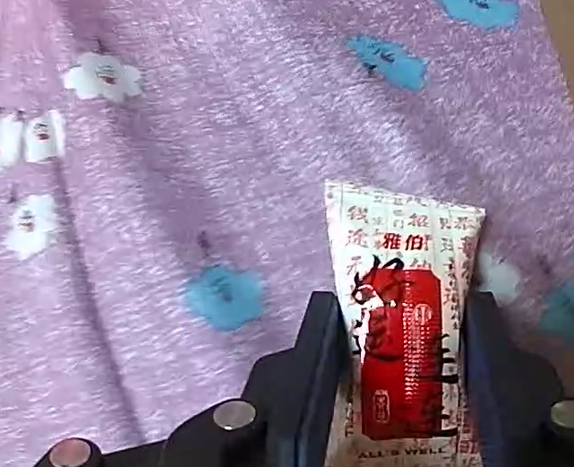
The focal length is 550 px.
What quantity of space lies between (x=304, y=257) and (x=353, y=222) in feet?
0.082

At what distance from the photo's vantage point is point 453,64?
0.160 metres

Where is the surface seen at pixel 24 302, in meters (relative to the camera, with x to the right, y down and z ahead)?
(-0.075, 0.021, 0.143)

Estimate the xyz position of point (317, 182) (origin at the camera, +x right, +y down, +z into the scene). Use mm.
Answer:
(8, -14, 147)

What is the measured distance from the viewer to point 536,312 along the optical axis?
0.415ft

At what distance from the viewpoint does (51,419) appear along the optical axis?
130mm

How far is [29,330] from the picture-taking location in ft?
0.459

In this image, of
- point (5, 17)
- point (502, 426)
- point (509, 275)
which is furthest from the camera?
point (5, 17)

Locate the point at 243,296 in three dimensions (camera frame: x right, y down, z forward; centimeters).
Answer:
(-1.1, 1.6, 13.8)

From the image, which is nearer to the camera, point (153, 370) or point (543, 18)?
point (153, 370)

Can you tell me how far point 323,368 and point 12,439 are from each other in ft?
0.309

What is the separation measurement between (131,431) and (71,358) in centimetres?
2.5

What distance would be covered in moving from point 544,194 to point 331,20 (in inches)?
3.40

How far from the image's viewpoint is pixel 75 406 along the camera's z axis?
0.130 m

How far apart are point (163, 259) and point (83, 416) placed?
4.7 cm

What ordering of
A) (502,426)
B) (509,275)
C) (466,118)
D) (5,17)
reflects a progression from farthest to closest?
(5,17), (466,118), (509,275), (502,426)

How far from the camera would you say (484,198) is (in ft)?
0.462

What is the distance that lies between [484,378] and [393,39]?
0.379 ft

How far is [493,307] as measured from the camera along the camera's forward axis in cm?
10.6

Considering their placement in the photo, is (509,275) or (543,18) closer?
(509,275)

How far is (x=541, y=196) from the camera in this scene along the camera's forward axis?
14.0cm

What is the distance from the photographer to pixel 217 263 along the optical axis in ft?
0.464

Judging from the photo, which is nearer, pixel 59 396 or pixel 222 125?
pixel 59 396
